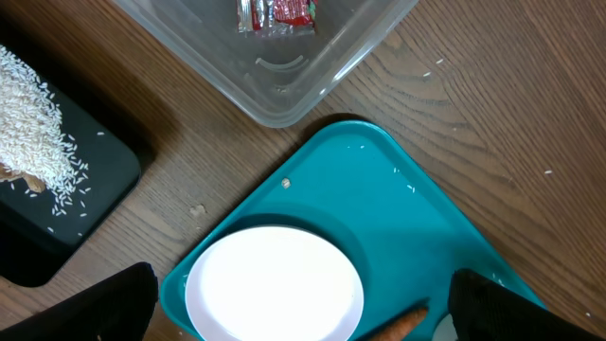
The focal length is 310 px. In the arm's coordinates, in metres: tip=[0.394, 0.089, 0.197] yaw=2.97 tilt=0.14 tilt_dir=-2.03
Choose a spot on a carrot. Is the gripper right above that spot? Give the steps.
Carrot: at (404, 326)
Spot straight below the gripper: (294, 139)
Offset right in the image ~ 0.123 m
Offset up in the image ~ -0.208 m
Image right, in the arm's axes = (cos(yaw), sin(yaw)) = (cos(2.97), sin(2.97)) = (-0.985, 0.171)
Image up, in the arm's axes = (-sin(yaw), cos(yaw)) = (-0.171, -0.985)
Move = offset right * image right + offset up * image up = 0.123 * (-0.985, 0.171) + (-0.208) * (-0.171, -0.985) = (-0.086, 0.226) m
Goal = tip + move = (0.394, 0.089) + (-0.086, 0.226) = (0.308, 0.315) m
Length of the move = sqrt((-0.086)**2 + 0.226**2) = 0.242 m
Lined up (within 0.02 m)? 0.242 >= 0.02, so no
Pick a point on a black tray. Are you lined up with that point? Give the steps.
Black tray: at (36, 249)
Spot straight below the gripper: (294, 139)
Offset right in the image ~ -0.267 m
Offset up in the image ~ -0.116 m
Image right, in the arm's axes = (cos(yaw), sin(yaw)) = (cos(2.97), sin(2.97)) = (-0.985, 0.171)
Image up, in the arm's axes = (-sin(yaw), cos(yaw)) = (-0.171, -0.985)
Move = offset right * image right + offset up * image up = -0.267 * (-0.985, 0.171) + (-0.116) * (-0.171, -0.985) = (0.283, 0.069) m
Goal = tip + move = (0.394, 0.089) + (0.283, 0.069) = (0.677, 0.158) m
Length of the move = sqrt(0.283**2 + 0.069**2) = 0.291 m
Lined up (within 0.02 m)? 0.291 >= 0.02, so no
